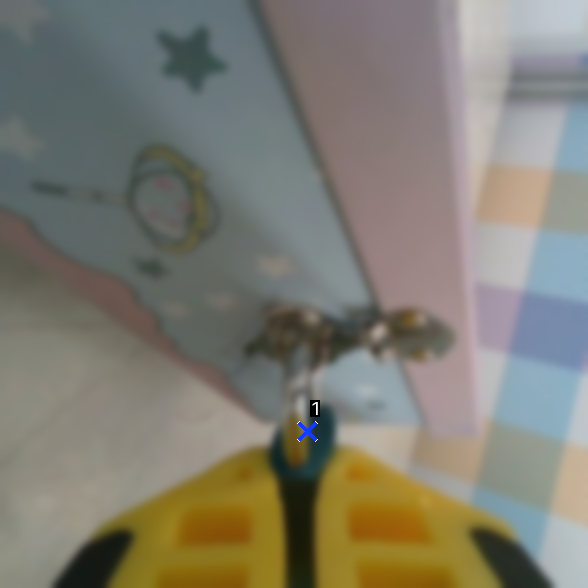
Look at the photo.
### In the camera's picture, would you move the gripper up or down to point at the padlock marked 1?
up

